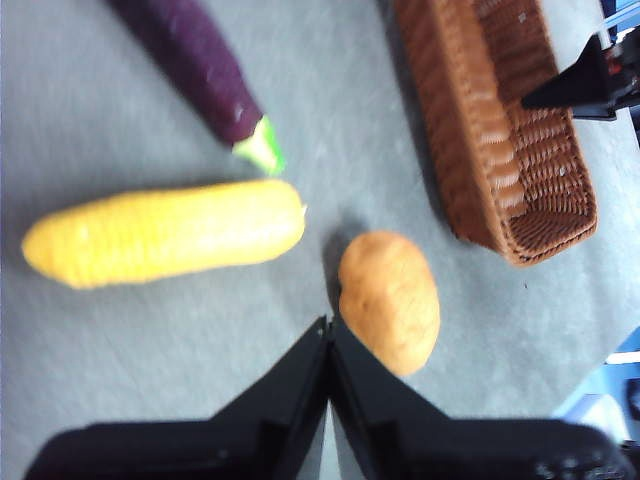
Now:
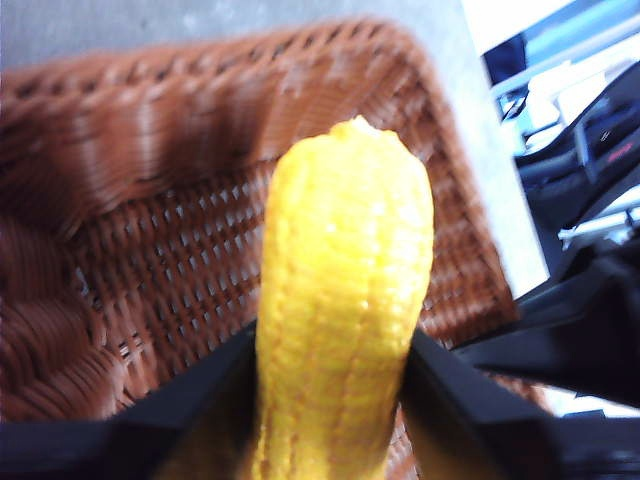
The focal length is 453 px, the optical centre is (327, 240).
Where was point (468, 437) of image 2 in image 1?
on the gripper
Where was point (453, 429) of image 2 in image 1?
on the gripper
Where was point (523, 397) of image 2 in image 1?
on the gripper
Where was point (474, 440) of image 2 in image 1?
on the gripper
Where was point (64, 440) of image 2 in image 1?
on the gripper
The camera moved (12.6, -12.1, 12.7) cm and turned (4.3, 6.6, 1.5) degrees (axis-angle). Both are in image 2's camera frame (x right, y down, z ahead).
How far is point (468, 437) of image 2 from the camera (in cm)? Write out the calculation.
In image 1: it moves with the camera, so can't triangulate
Depth ≈ 9.3 cm
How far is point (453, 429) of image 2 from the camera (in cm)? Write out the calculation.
In image 1: it moves with the camera, so can't triangulate
Depth ≈ 10.1 cm
